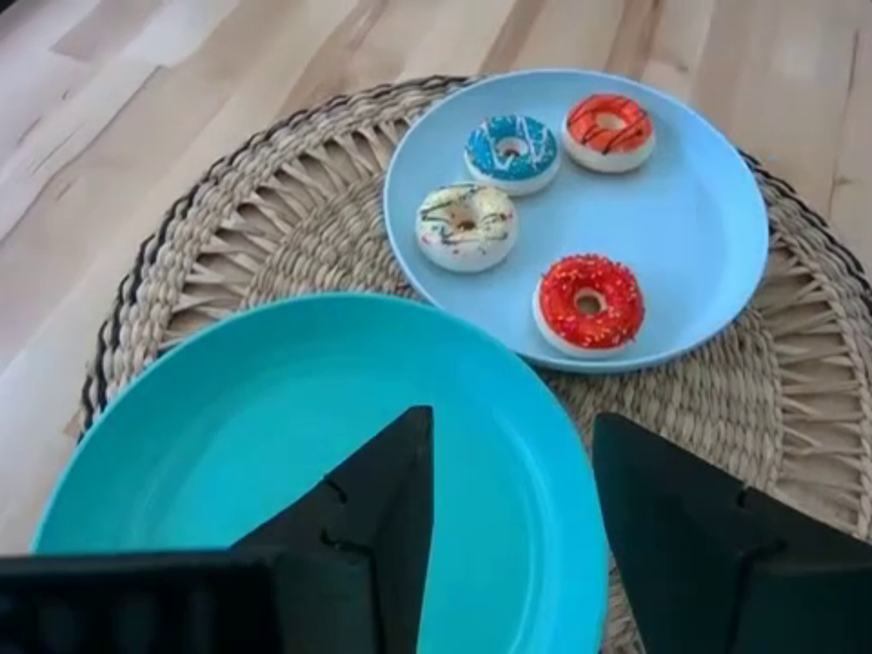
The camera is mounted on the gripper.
Query: The gripper should steer clear of the glossy green plate at pixel 247,436. Does that mean moving down or up in the image?
Result: Up.
Query: Someone wants to drag the glossy green plate at pixel 247,436 to the smooth light-blue plate at pixel 700,218. Do they drag it right or left in the picture?
Result: Right.
Query: Would a 300 mm forward shift leave the gripper's fingertips short of the smooth light-blue plate at pixel 700,218? Reply YES or NO.
Result: NO.
Query: With the smooth light-blue plate at pixel 700,218 as the fixed target, is the glossy green plate at pixel 247,436 moved down or up in the image?
Result: Up.
